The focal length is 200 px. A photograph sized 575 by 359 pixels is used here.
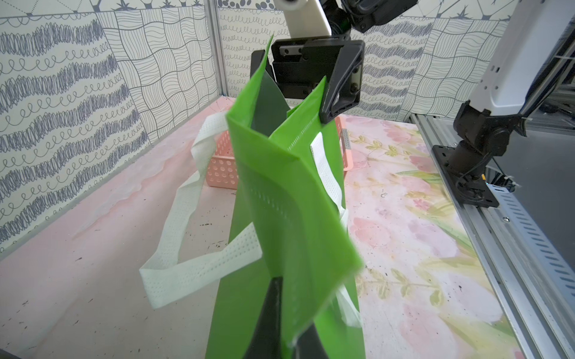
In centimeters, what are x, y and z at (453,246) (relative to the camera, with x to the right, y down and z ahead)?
(28.6, 11.4, 33.9)

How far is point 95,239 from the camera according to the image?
32.8cm

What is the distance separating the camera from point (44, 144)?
1.147 feet

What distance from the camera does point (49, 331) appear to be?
240 millimetres

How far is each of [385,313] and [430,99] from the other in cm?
68.6

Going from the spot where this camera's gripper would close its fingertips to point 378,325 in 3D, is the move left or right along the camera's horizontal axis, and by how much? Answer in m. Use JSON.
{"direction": "right", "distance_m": 0.119}

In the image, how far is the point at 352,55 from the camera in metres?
0.206

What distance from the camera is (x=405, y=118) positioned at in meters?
0.735

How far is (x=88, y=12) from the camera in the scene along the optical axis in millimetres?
376

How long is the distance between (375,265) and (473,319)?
0.124m

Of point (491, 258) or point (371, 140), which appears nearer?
point (491, 258)

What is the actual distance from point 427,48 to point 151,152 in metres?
0.824

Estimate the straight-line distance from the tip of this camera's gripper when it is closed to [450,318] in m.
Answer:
0.301

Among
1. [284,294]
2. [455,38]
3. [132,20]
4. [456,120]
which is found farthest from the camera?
[455,38]

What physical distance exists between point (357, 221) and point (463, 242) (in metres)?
0.176

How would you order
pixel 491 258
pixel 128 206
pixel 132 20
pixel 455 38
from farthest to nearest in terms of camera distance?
pixel 455 38 → pixel 132 20 → pixel 128 206 → pixel 491 258

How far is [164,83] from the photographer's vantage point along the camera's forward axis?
0.569 meters

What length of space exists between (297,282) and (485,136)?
0.491 metres

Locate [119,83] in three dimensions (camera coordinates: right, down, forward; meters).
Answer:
(-0.368, -0.191, 0.453)

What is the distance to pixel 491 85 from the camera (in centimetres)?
34.6

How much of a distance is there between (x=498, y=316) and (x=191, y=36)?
898 millimetres

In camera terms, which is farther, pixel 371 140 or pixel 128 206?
pixel 371 140

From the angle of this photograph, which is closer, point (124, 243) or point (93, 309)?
point (93, 309)

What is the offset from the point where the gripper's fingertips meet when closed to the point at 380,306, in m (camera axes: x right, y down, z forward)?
(0.129, 0.115, 0.174)

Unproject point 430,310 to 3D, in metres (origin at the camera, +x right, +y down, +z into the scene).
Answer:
(0.196, 0.170, 0.268)

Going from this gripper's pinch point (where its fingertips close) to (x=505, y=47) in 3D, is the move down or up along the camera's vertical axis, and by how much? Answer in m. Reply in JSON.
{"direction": "up", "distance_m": 0.241}

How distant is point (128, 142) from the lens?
495 mm
